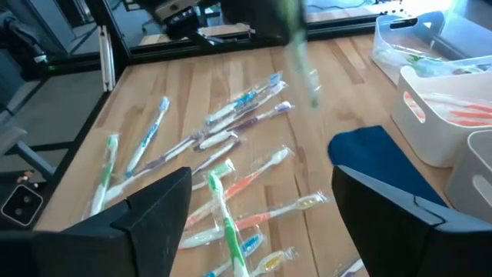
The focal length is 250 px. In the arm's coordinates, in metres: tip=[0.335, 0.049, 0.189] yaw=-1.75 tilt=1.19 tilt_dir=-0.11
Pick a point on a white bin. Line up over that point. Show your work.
White bin: pixel (469, 188)
Where the gripper would land: below the image
Error right in the image ≈ 0.199 m
Error up in the image ≈ 0.086 m
Image right, in the arm's axes = (cos(yaw), sin(yaw)) = (cos(-1.75), sin(-1.75)) = (-0.178, -0.984)
Image up, in the arm's axes = (-sin(yaw), cos(yaw)) = (0.984, -0.178)
Move = error right · image right + error up · image up = 0.199 · (-0.178, -0.984) + 0.086 · (0.984, -0.178) = (0.049, -0.211) m
Target = tip + move = (0.335, 0.049) + (0.049, -0.211) = (0.384, -0.162) m
Distance to move = √(0.049² + (-0.211)²) = 0.217 m
Lined up already (within 0.02 m)? 0.217 ≥ 0.02, so no
